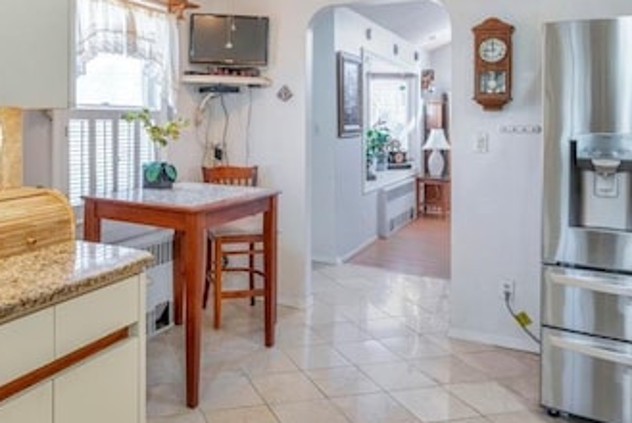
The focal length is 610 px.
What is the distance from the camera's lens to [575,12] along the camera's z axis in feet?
11.8

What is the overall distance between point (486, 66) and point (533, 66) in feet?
0.81

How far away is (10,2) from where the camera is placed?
5.37 ft

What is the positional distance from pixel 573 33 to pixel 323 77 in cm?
304

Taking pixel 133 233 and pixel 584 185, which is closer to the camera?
pixel 584 185

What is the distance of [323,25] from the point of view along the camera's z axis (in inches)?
221

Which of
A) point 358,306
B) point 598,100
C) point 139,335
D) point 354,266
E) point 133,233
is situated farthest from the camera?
point 354,266

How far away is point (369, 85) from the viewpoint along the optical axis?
7.11 meters

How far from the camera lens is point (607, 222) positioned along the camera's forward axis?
2.89 metres

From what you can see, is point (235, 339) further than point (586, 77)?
Yes

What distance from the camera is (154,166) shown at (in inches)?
136

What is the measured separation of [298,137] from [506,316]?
5.68 feet

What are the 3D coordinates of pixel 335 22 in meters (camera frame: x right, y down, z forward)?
(0.16, -1.77, 5.64)

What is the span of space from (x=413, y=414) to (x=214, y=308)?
150 cm

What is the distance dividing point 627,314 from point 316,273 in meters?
2.93

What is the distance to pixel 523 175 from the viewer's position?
3810 mm

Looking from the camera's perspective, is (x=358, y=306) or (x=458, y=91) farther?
(x=358, y=306)

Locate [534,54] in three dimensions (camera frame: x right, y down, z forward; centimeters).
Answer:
(123, -91, 369)

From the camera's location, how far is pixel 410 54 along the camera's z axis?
8922 mm

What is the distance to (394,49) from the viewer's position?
7914 millimetres

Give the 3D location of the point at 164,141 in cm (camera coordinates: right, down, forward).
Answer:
(-90, -41, 348)

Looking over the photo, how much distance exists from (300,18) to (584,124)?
2094 millimetres

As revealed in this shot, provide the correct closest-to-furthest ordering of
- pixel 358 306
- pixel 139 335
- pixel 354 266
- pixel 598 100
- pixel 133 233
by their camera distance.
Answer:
pixel 139 335 < pixel 598 100 < pixel 133 233 < pixel 358 306 < pixel 354 266
